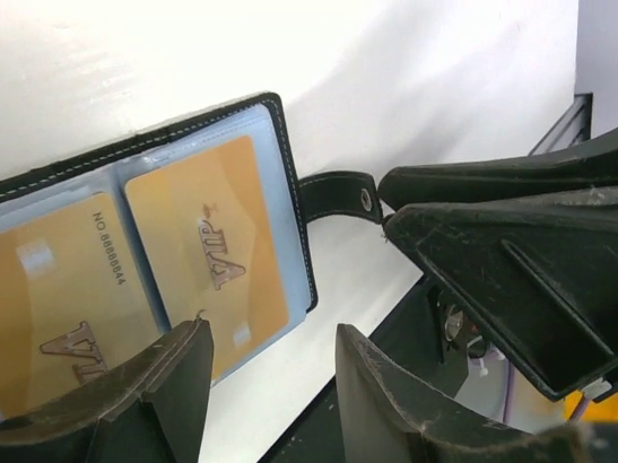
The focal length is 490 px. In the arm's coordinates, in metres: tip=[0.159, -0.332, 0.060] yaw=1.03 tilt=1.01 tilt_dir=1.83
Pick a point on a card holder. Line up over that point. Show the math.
Card holder: pixel (123, 226)
Going straight down, the gripper lands at: (186, 303)
Error right in the image ~ -0.022 m
Error up in the image ~ 0.030 m
Image right, in the arm's axes = (cos(yaw), sin(yaw)) = (cos(1.03), sin(1.03)) = (0.515, 0.857)
Image up, in the arm's axes = (-sin(yaw), cos(yaw)) = (-0.857, 0.515)
Move = error right * image right + error up * image up = -0.022 * (0.515, 0.857) + 0.030 * (-0.857, 0.515) = (-0.037, -0.003) m
Target = tip + move = (0.159, -0.332) + (-0.037, -0.003) = (0.122, -0.335) m
Length of the move = sqrt((-0.037)**2 + (-0.003)**2) = 0.037 m
Lined up before the move (within 0.02 m)? 0.037 >= 0.02, so no
